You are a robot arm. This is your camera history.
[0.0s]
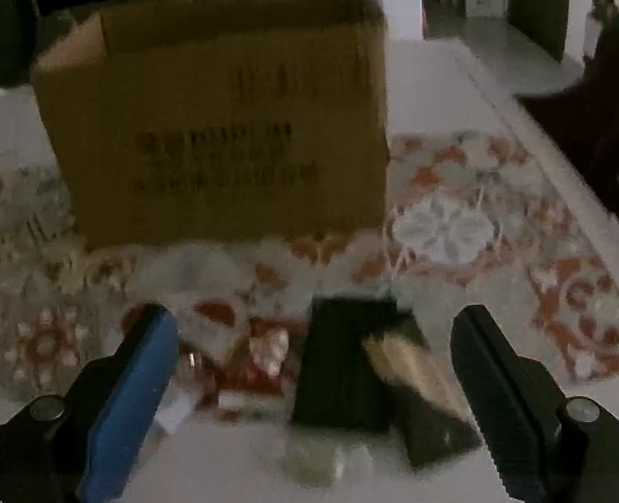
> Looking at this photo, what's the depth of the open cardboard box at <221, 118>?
It's about 286 millimeters away.
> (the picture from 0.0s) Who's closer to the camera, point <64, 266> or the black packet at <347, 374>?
Looks like the black packet at <347, 374>.
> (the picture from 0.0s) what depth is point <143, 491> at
Estimated at 214 millimeters.
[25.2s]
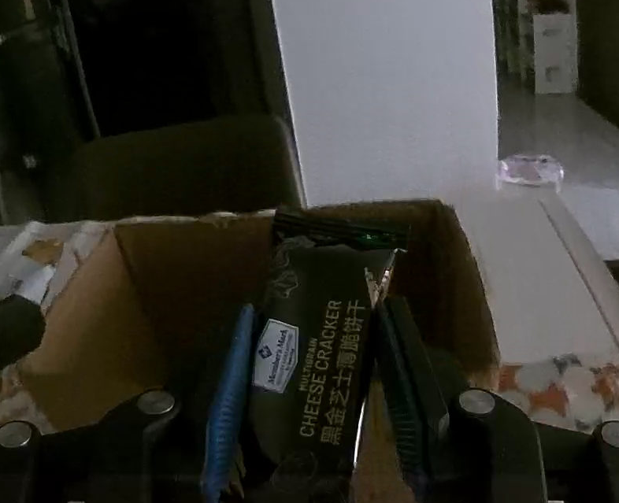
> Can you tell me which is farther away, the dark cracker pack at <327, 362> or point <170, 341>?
Point <170, 341> is farther.
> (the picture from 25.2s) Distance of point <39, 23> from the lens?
The depth is 1383 millimeters.
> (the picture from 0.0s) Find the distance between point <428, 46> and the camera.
Close to 644 millimeters.
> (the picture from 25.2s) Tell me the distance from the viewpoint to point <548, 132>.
2541 millimeters.
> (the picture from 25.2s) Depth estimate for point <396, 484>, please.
Point <396, 484> sits about 224 millimeters away.
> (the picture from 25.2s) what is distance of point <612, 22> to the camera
Point <612, 22> sits about 2222 millimeters away.
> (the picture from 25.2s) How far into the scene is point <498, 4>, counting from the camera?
About 3173 millimeters from the camera.
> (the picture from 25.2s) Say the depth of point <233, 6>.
1320 millimeters, roughly.
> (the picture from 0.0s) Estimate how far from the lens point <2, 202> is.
Its depth is about 426 millimeters.
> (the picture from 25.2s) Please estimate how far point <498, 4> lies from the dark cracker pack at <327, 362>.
Estimated: 3877 millimeters.
